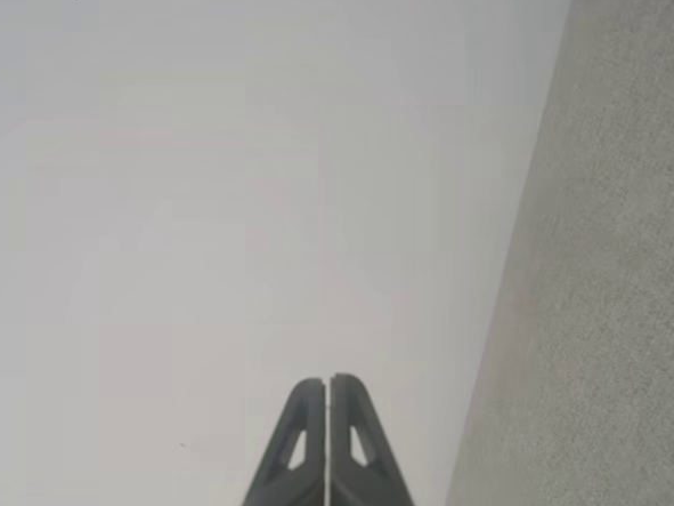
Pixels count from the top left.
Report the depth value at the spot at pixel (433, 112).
The camera sees the spot at pixel (433, 112) at a depth of 21.1 inches.
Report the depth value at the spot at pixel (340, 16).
The camera sees the spot at pixel (340, 16) at a depth of 19.8 inches.
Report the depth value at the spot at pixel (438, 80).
The camera sees the spot at pixel (438, 80) at a depth of 20.8 inches.
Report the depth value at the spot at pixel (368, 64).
The camera sees the spot at pixel (368, 64) at a depth of 20.4 inches.
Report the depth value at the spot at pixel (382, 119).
The camera sees the spot at pixel (382, 119) at a depth of 21.0 inches.
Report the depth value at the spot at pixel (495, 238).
The camera sees the spot at pixel (495, 238) at a depth of 22.7 inches.
